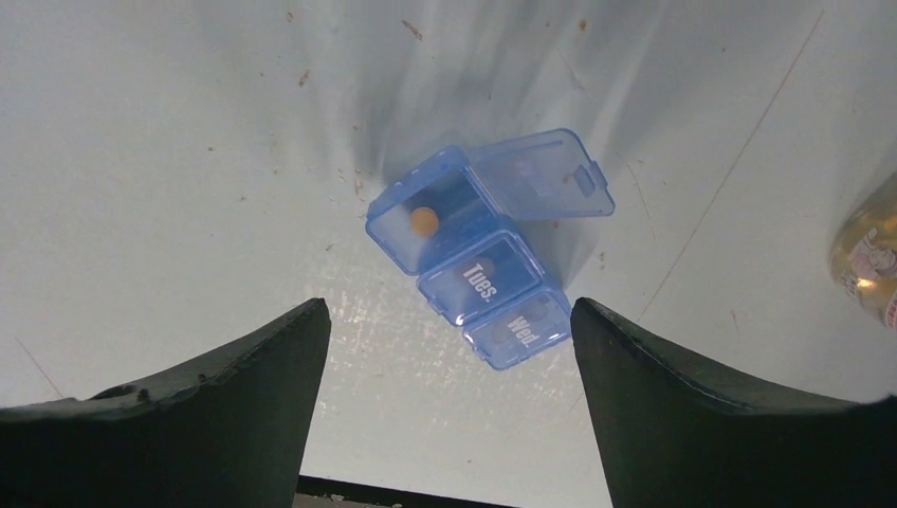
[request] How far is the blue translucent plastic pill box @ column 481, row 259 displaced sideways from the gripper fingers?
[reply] 1.0 cm to the right
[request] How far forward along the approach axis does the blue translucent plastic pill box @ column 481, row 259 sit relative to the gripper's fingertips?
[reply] about 1.3 cm
